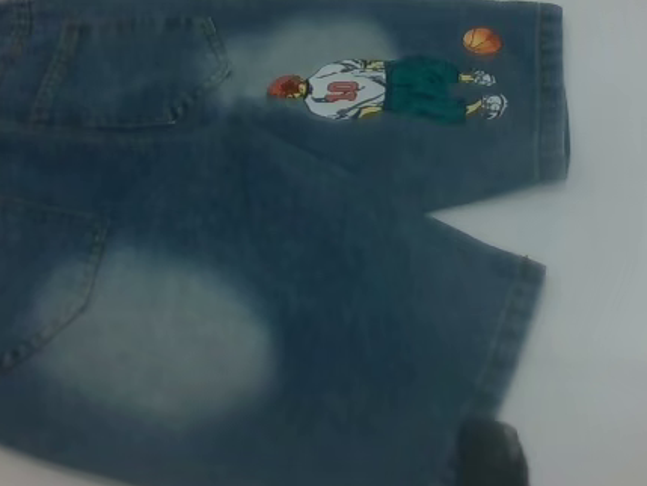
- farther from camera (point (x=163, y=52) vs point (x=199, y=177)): Point (x=163, y=52)
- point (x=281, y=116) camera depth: 24.4 in
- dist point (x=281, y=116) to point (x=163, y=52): 4.9 in
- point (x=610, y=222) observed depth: 21.1 in
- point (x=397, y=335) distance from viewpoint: 19.8 in
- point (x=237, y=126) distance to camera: 24.3 in
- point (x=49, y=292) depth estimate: 21.7 in
